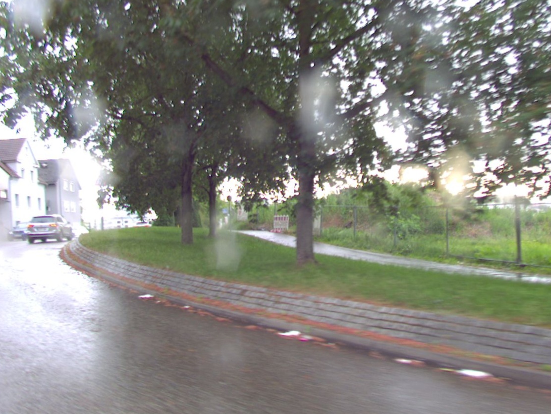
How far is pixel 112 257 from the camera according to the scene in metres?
13.8

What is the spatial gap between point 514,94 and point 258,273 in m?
5.23

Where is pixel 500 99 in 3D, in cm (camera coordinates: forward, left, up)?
(753, -340, 157)

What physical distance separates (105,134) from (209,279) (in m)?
13.9

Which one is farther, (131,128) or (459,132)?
(131,128)

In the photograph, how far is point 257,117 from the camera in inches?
550

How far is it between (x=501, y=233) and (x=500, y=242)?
7.95 ft

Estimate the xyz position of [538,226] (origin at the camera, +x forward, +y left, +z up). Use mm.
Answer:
(28025, -14915, -1069)

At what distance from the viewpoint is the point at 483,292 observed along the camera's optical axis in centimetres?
648

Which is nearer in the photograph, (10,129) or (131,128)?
(10,129)

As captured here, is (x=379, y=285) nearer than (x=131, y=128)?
Yes

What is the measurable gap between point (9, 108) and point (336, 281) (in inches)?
569

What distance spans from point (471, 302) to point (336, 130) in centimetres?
444

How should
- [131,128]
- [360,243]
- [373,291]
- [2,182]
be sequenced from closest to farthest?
[373,291], [131,128], [360,243], [2,182]

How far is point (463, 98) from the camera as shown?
24.6 ft

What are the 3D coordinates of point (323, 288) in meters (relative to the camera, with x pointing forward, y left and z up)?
(7.73, -0.76, -1.25)

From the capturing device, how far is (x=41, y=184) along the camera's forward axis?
185 feet

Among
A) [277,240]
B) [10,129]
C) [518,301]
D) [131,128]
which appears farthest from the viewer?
[277,240]

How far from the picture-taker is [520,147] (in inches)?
246

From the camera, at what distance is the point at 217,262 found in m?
11.5

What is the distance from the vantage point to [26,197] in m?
52.5

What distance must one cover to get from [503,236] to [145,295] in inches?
690

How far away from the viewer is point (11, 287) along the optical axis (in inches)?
434
